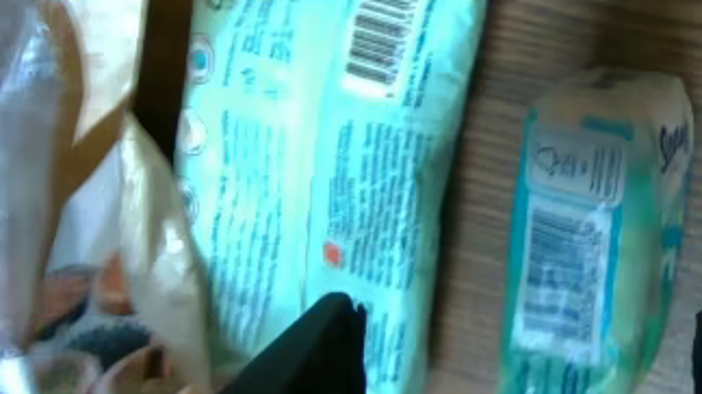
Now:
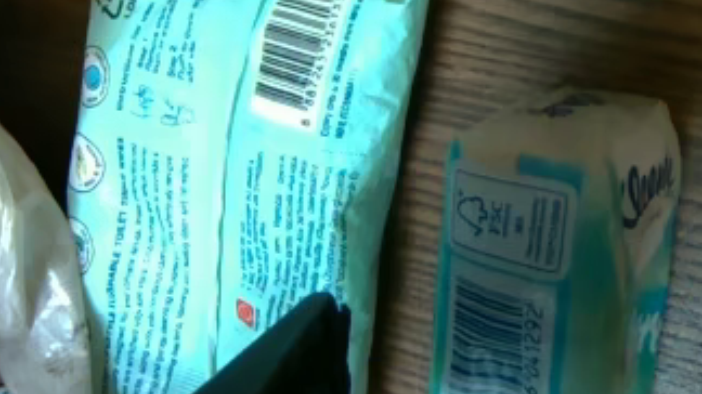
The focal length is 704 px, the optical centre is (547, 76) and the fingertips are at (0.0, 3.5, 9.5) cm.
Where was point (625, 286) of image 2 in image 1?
[659, 218]
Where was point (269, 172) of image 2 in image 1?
[358, 136]
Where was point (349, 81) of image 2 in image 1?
[427, 61]
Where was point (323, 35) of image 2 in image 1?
[404, 24]
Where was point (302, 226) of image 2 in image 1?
[385, 180]
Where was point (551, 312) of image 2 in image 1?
[608, 232]
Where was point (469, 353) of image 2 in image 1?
[542, 266]
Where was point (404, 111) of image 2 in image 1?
[466, 86]
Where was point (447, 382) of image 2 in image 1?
[523, 289]
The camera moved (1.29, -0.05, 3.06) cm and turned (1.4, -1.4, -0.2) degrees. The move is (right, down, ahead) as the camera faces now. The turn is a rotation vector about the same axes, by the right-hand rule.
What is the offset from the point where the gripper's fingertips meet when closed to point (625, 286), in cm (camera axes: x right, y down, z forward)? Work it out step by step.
In image 1: (659, 218)
Lens distortion: small
Without the rotation = (659, 218) rotated by (-1.4, 1.4, 0.2) degrees = (677, 237)
Parallax in x = 677 - 625 = 52 px
Pixels from centre = 677 - 547 = 130 px
Depth = (focal length · move right - pixels from centre · move ahead) / parallax = (704 · 1.29 - 130 · 3.06) / 52 = (908.16 - 397.8) / 52 = 510.36 / 52 = 9.8 cm
Right of the camera = (x - centre x) · depth / focal length = (625 - 547) · 9.8 / 704 = 1.1 cm
Down from the camera = (y - centre y) · depth / focal length = (286 - 76) · 9.8 / 704 = 2.9 cm
From the fingertips = (right, down, depth) - fingertips = (1.1, 2.9, 9.8) - (0.0, 3.5, 9.5) = (1.1, -0.6, 0.3) cm
Between the fingers? maybe
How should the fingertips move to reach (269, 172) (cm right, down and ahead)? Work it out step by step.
In image 1: (358, 136)
Lens distortion: small
Without the rotation = (358, 136) rotated by (-1.4, 1.4, 0.2) degrees = (376, 152)
Parallax in x = 376 - 269 = 107 px
Pixels from centre = 376 - 547 = -171 px
Depth = (focal length · move right - pixels from centre · move ahead) / parallax = (704 · 1.29 - (-171) · 3.06) / 107 = (908.16 - (-523.26)) / 107 = 1431.42 / 107 = 13.4 cm
Right of the camera = (x - centre x) · depth / focal length = (269 - 547) · 13.4 / 704 = -5.3 cm
Down from the camera = (y - centre y) · depth / focal length = (172 - 76) · 13.4 / 704 = 1.8 cm
From the fingertips = (right, down, depth) - fingertips = (-5.3, 1.8, 13.4) - (0.0, 3.5, 9.5) = (-5.3, -1.7, 3.9) cm
Between the fingers? no
